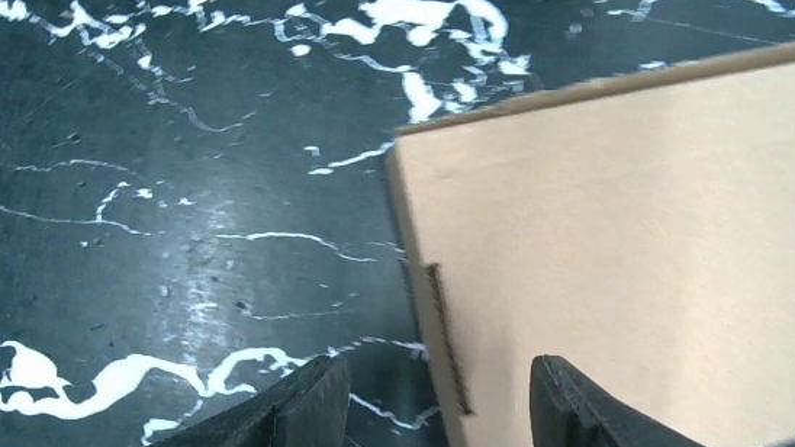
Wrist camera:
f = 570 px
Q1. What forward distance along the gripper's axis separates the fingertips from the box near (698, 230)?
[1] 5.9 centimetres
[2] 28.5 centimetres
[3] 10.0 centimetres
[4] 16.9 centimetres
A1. [1] 5.9 centimetres

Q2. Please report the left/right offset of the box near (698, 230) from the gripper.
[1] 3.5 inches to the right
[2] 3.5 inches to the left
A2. [1] 3.5 inches to the right

